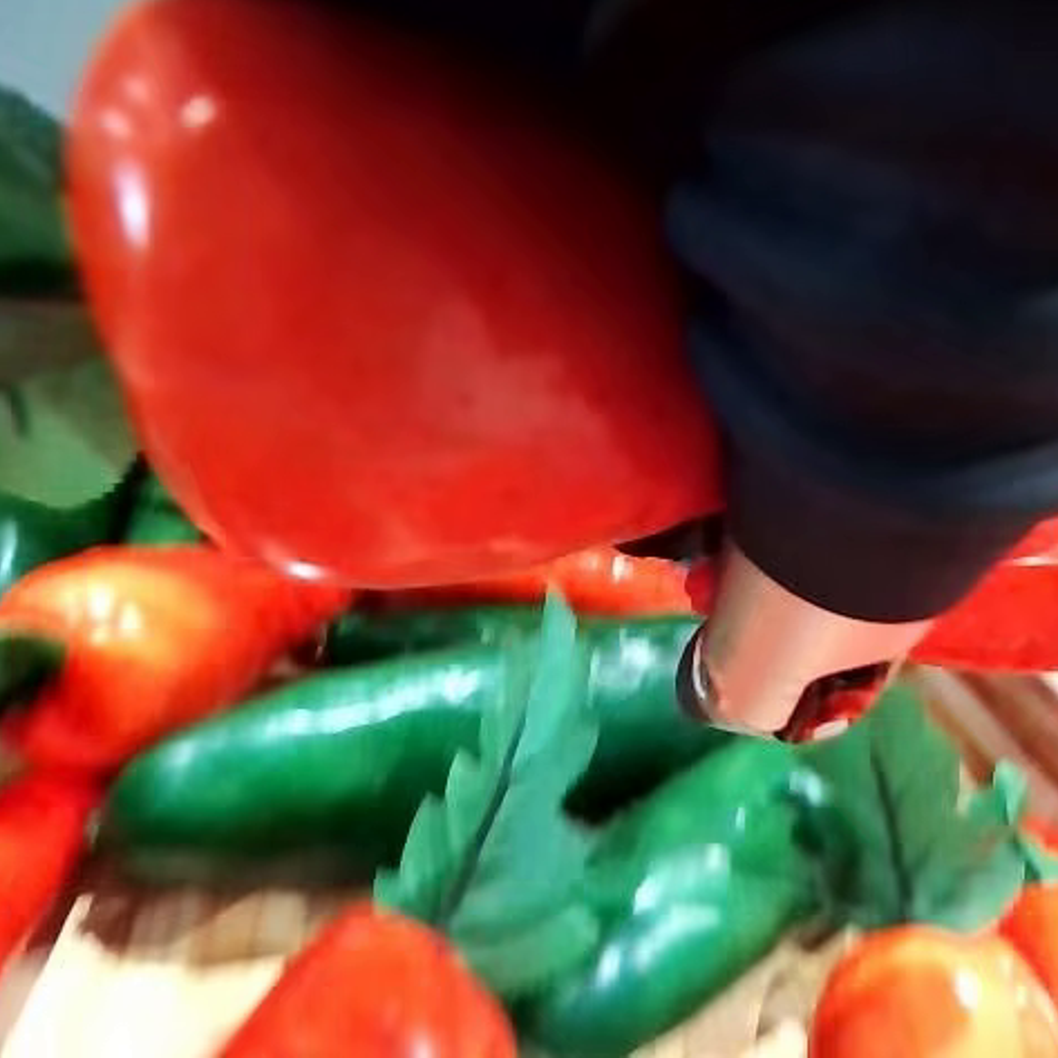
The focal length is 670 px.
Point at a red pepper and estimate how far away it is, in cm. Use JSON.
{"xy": [363, 298], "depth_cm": 5.9}
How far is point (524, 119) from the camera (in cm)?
6.6
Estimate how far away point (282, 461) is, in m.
0.07
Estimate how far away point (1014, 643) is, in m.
0.12
